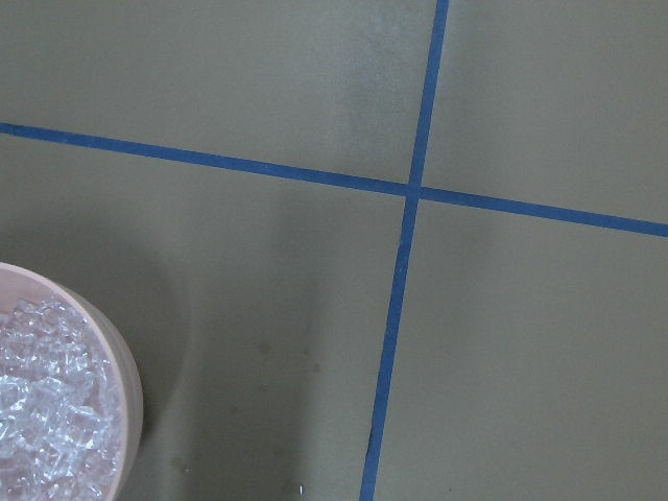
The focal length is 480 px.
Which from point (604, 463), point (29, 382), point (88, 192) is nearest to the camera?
point (29, 382)

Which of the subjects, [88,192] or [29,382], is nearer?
[29,382]

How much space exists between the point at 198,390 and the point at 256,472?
0.075m

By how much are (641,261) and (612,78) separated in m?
0.150

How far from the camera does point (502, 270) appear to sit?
1.234ft

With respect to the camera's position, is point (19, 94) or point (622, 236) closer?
point (622, 236)

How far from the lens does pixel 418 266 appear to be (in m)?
0.378

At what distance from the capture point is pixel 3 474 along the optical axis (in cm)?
32.1

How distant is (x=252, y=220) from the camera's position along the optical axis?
0.386 m

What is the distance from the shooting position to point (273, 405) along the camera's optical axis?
368 millimetres

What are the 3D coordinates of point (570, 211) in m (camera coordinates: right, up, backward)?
(0.185, 0.030, -0.380)

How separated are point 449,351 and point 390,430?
74 mm

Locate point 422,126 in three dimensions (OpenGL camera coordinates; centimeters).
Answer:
(7.0, 9.9, -39.1)

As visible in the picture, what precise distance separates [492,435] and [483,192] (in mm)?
186

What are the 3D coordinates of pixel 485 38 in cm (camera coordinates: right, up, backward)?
(12.5, 17.5, -39.9)

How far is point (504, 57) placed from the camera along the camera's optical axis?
39.7 centimetres

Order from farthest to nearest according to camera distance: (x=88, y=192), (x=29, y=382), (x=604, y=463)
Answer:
(x=88, y=192), (x=604, y=463), (x=29, y=382)

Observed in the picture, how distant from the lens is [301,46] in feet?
1.320

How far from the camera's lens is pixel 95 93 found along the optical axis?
1.320ft

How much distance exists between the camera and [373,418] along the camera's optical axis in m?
0.365

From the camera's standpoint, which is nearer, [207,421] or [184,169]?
[207,421]

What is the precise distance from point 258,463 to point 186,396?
0.246 feet

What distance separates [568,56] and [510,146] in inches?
3.58
